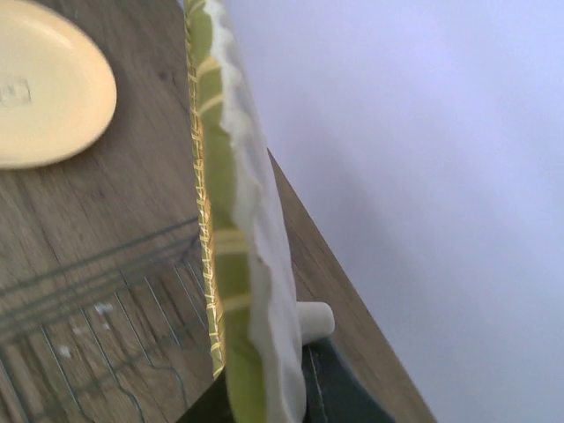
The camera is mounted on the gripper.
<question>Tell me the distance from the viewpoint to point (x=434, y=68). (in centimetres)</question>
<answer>~31.4cm</answer>
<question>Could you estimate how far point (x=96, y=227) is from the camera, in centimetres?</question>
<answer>~34.5cm</answer>
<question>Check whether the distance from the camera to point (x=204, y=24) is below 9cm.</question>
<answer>Yes</answer>
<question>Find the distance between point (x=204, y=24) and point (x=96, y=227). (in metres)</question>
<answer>~0.328m</answer>
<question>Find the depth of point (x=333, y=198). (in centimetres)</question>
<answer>~46.2cm</answer>
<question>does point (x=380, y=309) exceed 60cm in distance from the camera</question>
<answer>No</answer>
